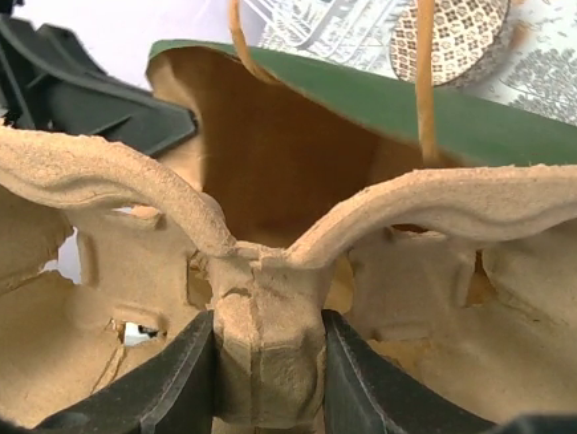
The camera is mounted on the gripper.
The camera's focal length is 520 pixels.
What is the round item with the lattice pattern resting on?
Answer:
It is resting on a pale surface with a printed pattern.
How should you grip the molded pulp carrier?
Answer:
Gently, so it doesn't crush or tear.
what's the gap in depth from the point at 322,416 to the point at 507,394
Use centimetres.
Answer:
2.0 cm
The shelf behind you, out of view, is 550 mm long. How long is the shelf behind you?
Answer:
550 mm
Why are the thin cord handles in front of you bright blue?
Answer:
The cord handles aren't blue; they are an orange-tan colour.
